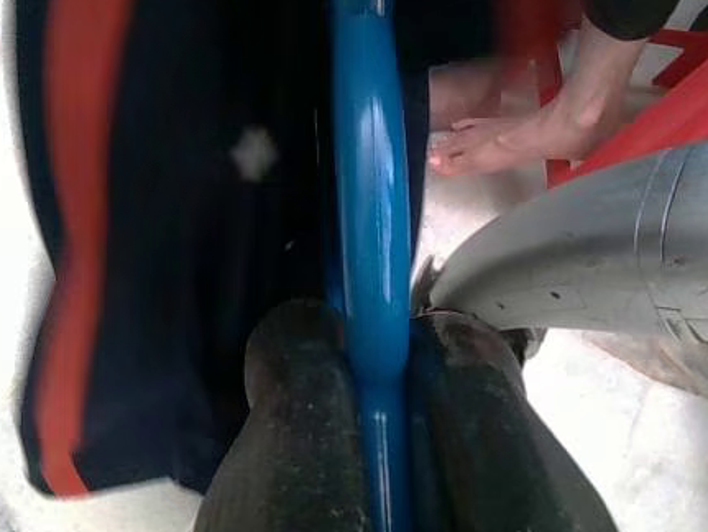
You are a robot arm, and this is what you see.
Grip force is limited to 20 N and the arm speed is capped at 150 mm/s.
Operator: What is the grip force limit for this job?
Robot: The grip force limit is 20 N.
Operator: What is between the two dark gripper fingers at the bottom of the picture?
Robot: It is a glossy blue rod.
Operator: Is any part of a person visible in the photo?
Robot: Yes, part of a person is visible near the top right.
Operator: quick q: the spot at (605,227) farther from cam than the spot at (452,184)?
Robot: No.
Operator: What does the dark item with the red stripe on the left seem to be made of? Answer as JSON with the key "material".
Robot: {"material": "fabric"}
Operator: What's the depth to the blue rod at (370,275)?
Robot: 80 millimetres.
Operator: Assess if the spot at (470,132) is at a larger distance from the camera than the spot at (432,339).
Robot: Yes.
